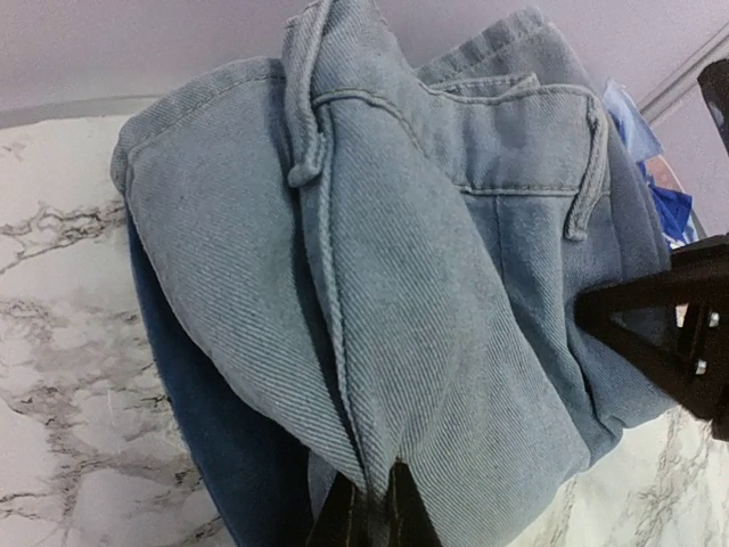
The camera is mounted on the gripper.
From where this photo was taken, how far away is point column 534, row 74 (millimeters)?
151mm

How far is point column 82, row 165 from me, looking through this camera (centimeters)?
14.3cm

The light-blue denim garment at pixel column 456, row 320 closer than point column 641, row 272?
Yes

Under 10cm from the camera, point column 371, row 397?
Yes

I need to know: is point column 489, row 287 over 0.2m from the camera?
No

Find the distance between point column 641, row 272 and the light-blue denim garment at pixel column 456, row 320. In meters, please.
0.119m

